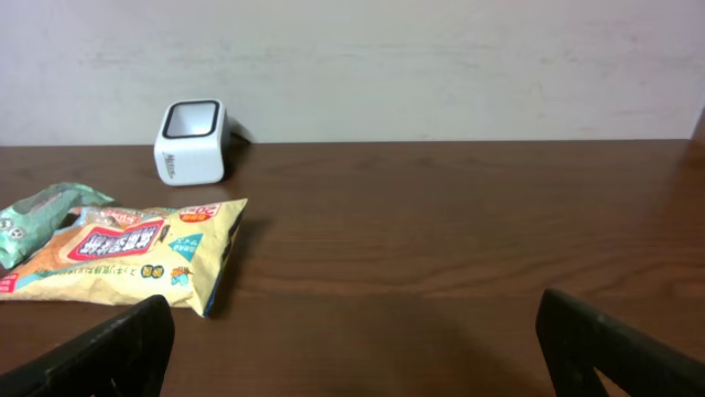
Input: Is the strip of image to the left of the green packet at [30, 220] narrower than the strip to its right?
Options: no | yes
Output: yes
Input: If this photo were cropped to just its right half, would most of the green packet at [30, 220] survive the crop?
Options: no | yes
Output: no
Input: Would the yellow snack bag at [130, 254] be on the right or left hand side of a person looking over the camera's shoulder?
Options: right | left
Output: left
